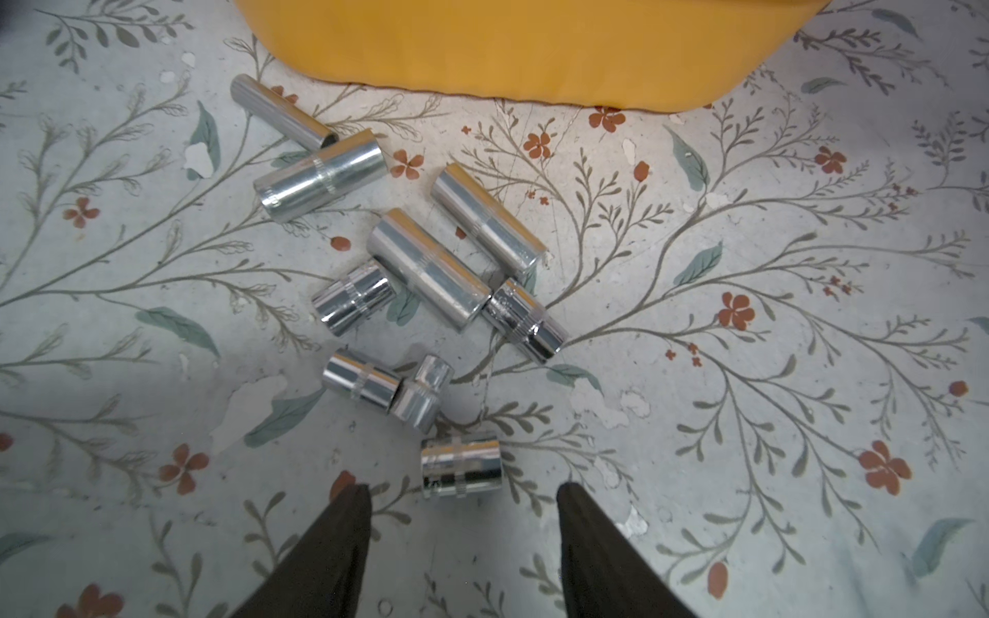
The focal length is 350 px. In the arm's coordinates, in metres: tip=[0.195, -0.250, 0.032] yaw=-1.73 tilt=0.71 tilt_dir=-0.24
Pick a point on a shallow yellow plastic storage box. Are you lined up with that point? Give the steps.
Shallow yellow plastic storage box: pixel (647, 54)
Where the gripper would land if it went straight down: (467, 487)
Error right in the picture ≈ 0.064 m
Error up in the picture ≈ 0.139 m
Picture right, in the arm's axes = (cos(yaw), sin(yaw)) = (cos(-1.73), sin(-1.73)) = (-0.159, -0.987)
Picture up, in the arm's axes = (-sin(yaw), cos(yaw)) = (0.987, -0.159)
Move = error right * picture right + error up * picture up = 0.064 * (-0.159, -0.987) + 0.139 * (0.987, -0.159) = (0.127, -0.085) m
Target = tip + move = (0.195, -0.250) + (0.127, -0.085) = (0.322, -0.335) m
Distance to move = sqrt(0.127^2 + (-0.085)^2) = 0.153 m
Lined up (within 0.02 m)? 0.153 >= 0.02, so no
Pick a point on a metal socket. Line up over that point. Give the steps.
Metal socket: pixel (489, 224)
Where the gripper would land if it went straight down: (467, 487)
Error right in the picture ≈ 0.008 m
Error up in the picture ≈ 0.086 m
Picture right, in the arm's axes = (cos(yaw), sin(yaw)) = (cos(-1.73), sin(-1.73)) = (-0.159, -0.987)
Picture up, in the arm's axes = (-sin(yaw), cos(yaw)) = (0.987, -0.159)
Move = error right * picture right + error up * picture up = 0.008 * (-0.159, -0.987) + 0.086 * (0.987, -0.159) = (0.084, -0.022) m
Target = tip + move = (0.195, -0.250) + (0.084, -0.022) = (0.279, -0.272) m
Distance to move = sqrt(0.084^2 + (-0.022)^2) = 0.087 m
Lined up already (within 0.02 m)? 0.087 >= 0.02, so no
